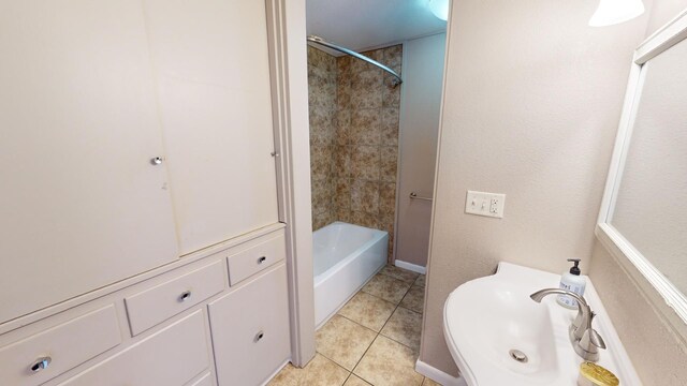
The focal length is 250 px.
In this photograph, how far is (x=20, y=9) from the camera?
1.93ft

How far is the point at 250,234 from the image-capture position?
1.20 m

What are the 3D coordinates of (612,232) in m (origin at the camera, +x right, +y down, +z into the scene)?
(0.94, 0.14, 0.87)

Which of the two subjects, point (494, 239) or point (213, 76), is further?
point (494, 239)

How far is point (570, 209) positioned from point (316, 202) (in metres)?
2.20

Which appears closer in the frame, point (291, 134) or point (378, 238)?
point (291, 134)

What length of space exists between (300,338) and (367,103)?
225 cm

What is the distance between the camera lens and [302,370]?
1.56m

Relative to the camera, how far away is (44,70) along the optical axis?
63 centimetres

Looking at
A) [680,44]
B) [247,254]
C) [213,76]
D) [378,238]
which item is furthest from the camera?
[378,238]

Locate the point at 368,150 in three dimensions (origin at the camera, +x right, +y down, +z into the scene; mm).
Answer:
(282, -474, 2793)

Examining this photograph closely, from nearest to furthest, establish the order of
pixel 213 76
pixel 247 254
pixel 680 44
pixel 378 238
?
pixel 680 44, pixel 213 76, pixel 247 254, pixel 378 238

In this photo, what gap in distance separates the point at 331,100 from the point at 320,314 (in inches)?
85.2

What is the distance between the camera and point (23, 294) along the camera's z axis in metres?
0.64

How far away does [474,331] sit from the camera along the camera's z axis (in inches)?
34.6

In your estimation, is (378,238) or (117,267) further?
(378,238)

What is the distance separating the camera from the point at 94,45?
70cm

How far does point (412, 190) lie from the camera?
263 centimetres

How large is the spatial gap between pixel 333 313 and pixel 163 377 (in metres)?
1.32

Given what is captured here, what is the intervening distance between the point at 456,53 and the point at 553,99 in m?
0.44

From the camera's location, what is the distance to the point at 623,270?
2.48ft

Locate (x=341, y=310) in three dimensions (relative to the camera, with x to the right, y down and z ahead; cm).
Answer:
(-1, 101, 215)

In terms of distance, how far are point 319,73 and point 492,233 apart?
222cm
